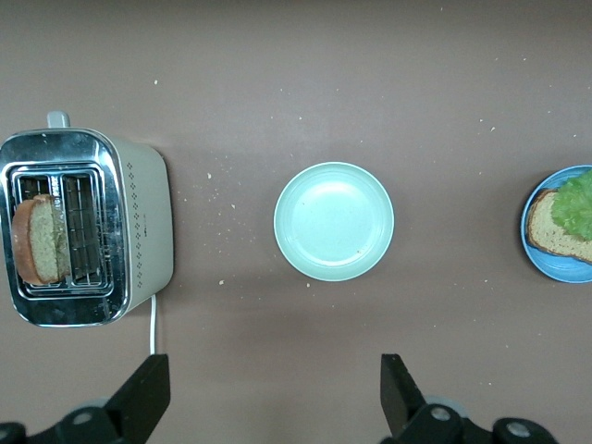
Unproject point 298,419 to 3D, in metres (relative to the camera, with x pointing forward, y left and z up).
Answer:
(0.654, 0.001, -0.356)

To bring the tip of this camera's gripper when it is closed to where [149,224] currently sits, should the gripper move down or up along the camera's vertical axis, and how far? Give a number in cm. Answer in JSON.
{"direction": "up", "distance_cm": 6.4}

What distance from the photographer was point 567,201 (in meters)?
0.574

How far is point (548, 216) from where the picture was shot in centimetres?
58.8

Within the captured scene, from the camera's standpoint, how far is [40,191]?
0.448 meters

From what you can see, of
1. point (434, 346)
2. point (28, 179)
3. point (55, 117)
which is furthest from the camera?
point (434, 346)

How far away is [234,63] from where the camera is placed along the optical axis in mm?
591

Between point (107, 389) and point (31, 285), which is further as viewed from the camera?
point (107, 389)

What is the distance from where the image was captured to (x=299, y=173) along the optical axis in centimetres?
58.7

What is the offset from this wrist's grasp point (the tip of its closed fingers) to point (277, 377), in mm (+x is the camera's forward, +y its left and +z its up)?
(482, 28, -213)

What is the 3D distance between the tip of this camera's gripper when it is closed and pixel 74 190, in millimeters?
400

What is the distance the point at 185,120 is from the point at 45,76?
0.243 metres

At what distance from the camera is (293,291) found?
63.0cm

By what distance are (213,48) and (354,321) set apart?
52.3 cm

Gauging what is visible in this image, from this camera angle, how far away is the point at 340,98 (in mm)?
596

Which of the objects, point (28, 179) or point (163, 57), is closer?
point (28, 179)

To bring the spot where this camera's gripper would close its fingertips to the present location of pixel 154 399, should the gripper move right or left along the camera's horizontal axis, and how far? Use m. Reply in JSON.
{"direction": "left", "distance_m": 0.044}

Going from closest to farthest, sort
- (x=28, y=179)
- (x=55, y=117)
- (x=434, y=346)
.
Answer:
1. (x=28, y=179)
2. (x=55, y=117)
3. (x=434, y=346)

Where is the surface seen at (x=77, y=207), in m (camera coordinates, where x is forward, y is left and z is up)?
(0.447, 0.279, 0.023)

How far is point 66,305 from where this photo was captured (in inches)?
17.56

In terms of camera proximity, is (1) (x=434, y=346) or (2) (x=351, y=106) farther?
(1) (x=434, y=346)

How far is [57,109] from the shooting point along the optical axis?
59.8 cm

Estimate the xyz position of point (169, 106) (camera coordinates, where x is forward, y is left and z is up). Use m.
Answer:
(0.598, 0.217, 0.199)

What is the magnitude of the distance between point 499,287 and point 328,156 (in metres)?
0.378

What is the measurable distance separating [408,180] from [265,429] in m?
0.519

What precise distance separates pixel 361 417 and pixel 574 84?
26.94 inches

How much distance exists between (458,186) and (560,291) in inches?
10.44
